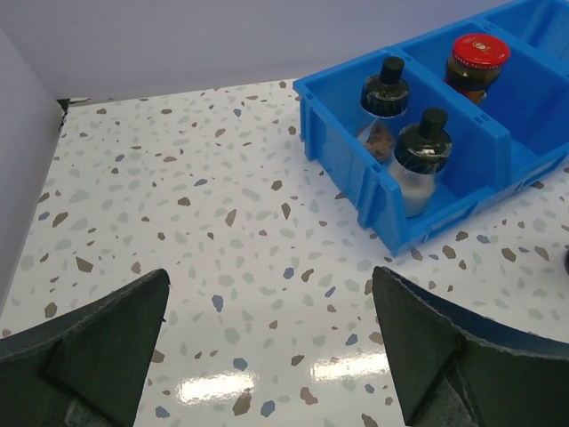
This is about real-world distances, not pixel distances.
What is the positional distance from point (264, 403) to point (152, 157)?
1.261 ft

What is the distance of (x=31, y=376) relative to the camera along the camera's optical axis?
68 millimetres

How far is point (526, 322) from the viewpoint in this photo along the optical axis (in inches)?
14.64

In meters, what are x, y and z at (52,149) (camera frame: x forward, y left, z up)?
(0.601, 0.418, 0.117)

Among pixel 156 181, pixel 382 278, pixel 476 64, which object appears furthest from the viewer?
pixel 156 181

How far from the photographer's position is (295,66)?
643 millimetres

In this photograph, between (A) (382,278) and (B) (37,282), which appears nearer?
(A) (382,278)

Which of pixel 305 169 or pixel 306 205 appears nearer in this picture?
pixel 306 205

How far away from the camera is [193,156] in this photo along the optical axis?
529 mm

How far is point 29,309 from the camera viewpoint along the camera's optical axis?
0.404m

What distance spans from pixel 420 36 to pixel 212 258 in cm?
42.1

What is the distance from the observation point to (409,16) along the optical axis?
0.591 meters

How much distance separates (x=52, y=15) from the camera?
521 millimetres

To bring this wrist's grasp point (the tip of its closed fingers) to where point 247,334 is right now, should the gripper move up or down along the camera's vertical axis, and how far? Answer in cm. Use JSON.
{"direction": "down", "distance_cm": 10.5}

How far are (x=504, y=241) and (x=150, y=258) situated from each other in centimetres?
44.2

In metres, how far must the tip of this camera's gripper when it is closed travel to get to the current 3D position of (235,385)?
0.254

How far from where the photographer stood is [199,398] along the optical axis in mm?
345

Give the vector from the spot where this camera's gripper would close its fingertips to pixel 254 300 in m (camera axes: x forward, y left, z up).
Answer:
(0.251, 0.033, -0.072)

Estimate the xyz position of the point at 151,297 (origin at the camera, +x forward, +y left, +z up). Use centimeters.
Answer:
(12.8, 5.2, -3.0)

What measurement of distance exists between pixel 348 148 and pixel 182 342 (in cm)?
27.9

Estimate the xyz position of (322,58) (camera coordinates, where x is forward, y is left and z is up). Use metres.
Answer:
(0.637, -0.059, 0.292)

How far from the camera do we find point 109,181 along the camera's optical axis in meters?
0.508

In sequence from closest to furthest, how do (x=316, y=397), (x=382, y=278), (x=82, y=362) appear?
1. (x=82, y=362)
2. (x=382, y=278)
3. (x=316, y=397)

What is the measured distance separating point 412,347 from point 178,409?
1.043 feet

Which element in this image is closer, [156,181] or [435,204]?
[435,204]

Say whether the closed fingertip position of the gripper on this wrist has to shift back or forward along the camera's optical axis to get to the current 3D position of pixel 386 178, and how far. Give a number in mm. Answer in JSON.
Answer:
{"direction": "forward", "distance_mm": 201}

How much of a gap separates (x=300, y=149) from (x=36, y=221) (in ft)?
1.263
